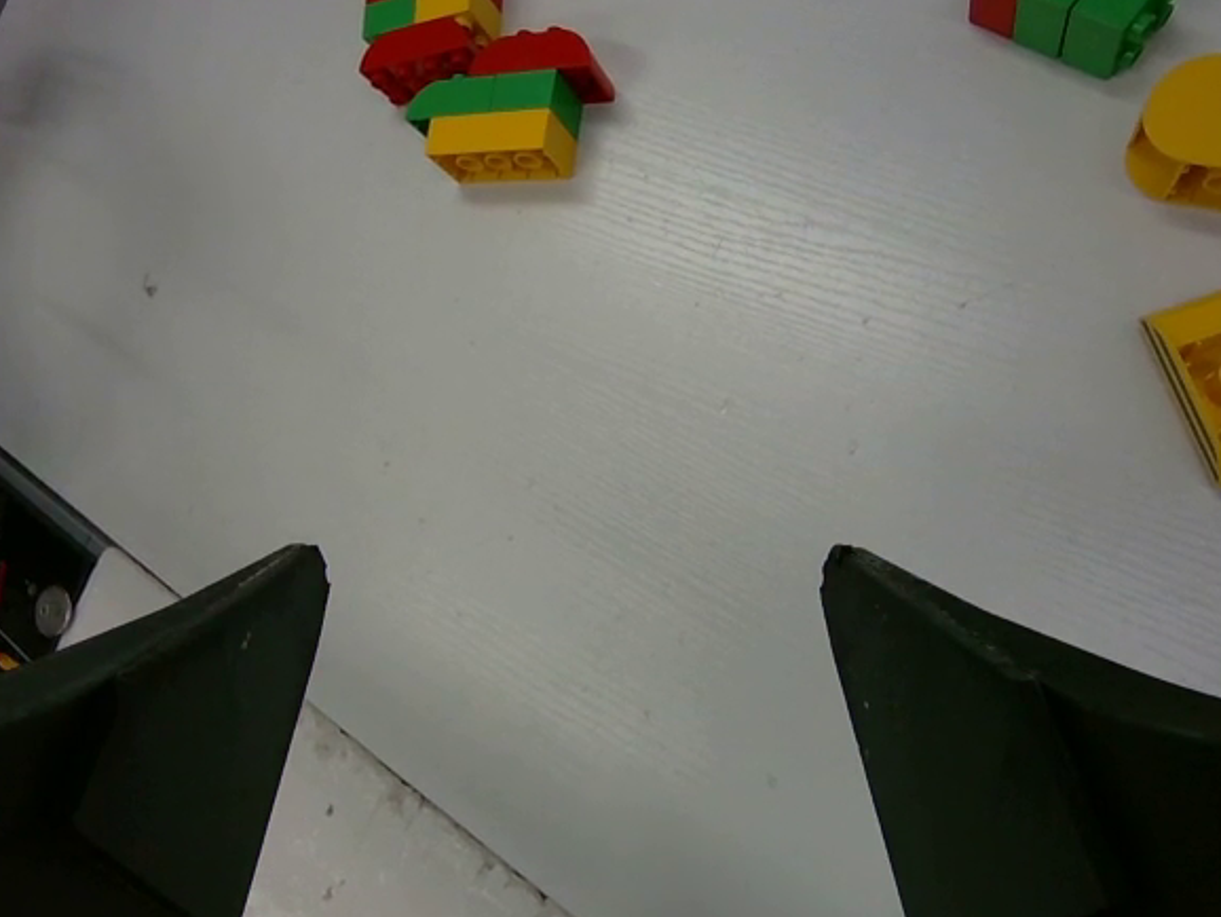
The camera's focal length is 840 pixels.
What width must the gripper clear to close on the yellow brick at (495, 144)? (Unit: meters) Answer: 0.033m
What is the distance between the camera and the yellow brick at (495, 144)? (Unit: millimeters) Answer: 376mm
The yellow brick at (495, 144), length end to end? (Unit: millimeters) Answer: 69mm
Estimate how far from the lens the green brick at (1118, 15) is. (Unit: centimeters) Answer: 28.0cm
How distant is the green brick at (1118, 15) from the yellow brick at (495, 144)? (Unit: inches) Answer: 9.5in
